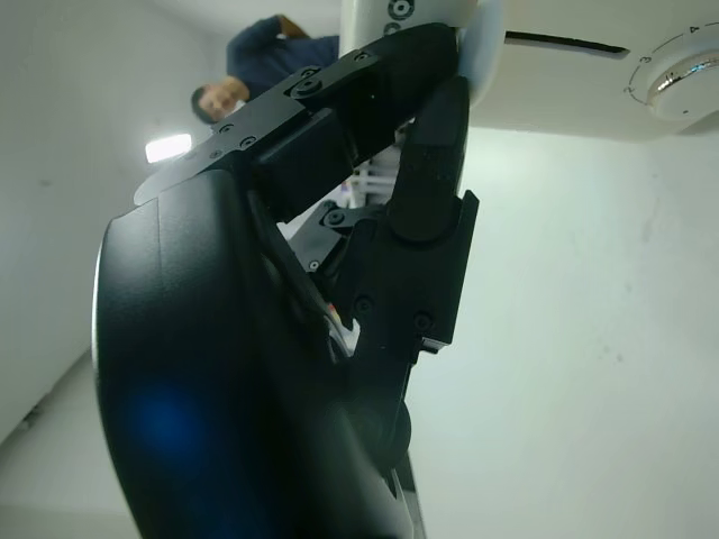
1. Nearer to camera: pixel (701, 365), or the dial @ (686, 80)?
The dial @ (686, 80).
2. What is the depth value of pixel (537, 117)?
The depth is 14.2 cm.
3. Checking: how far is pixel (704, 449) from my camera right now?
Roughly 14.6 cm.
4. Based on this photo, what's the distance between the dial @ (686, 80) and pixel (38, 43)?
Just about 376.5 cm.
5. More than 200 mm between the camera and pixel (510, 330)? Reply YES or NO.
YES
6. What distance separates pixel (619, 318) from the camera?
Maybe 19.5 cm.
